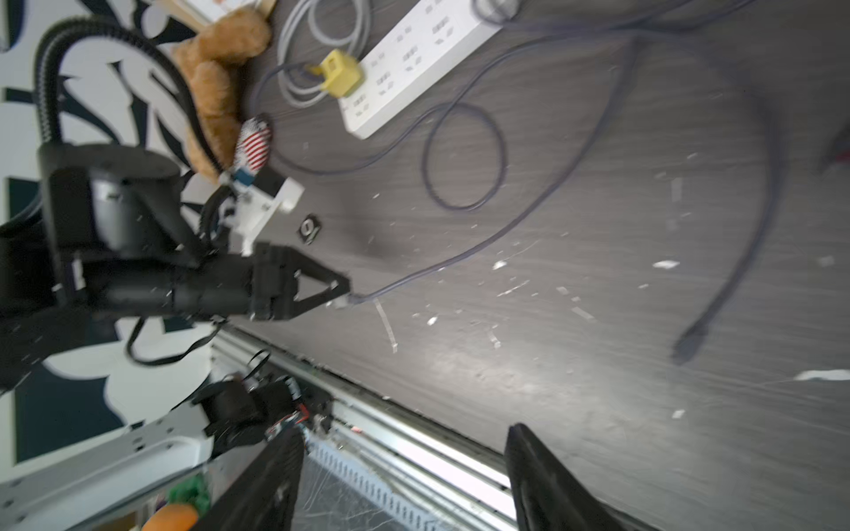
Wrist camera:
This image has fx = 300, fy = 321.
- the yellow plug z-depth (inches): 13.4
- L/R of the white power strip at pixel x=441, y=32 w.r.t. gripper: right
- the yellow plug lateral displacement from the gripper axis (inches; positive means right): -3.2
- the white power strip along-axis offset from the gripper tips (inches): 12.9
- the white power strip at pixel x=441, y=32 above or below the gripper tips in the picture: above
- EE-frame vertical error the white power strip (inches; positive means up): 6.2
